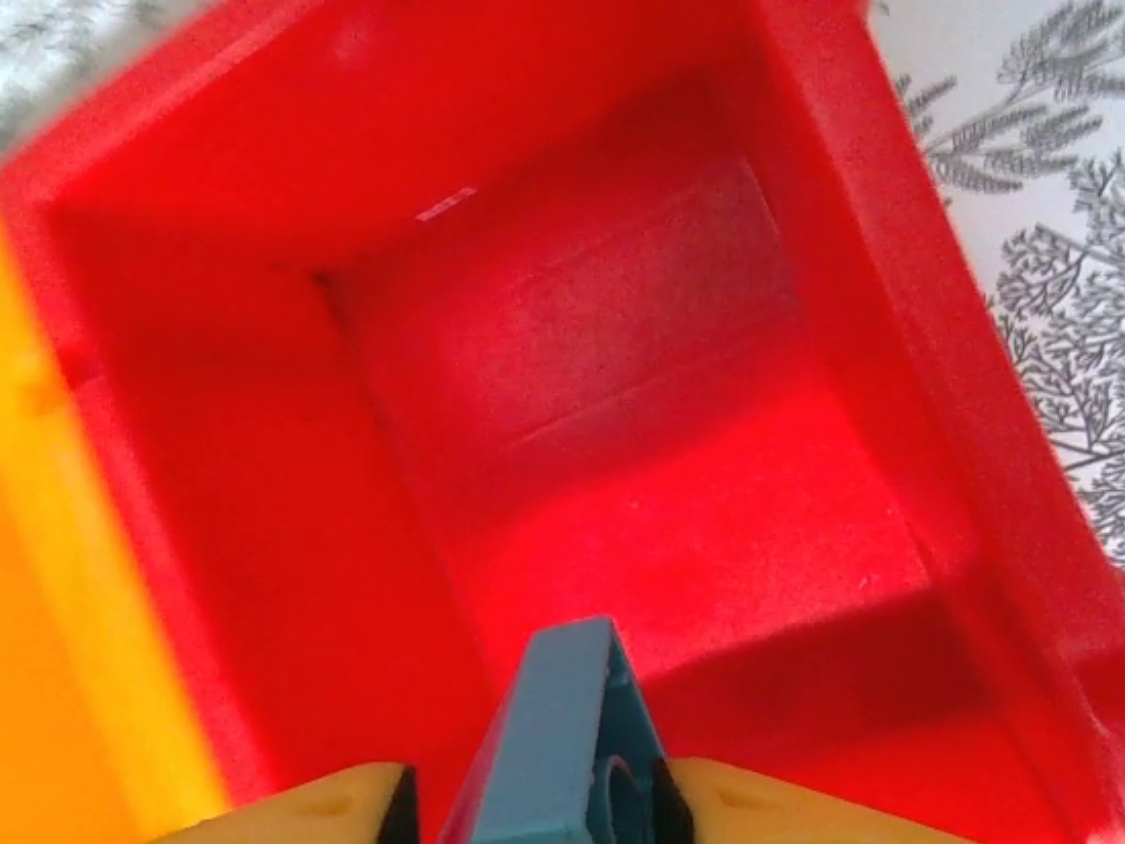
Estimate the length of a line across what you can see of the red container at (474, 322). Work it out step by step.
Real size: about 12.5 cm
Opposite edges: (99, 452), (1048, 452)
Apparent size = 1048 - 99 = 949 px
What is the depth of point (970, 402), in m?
0.087
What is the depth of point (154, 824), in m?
0.224
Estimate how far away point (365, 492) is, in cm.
17.0
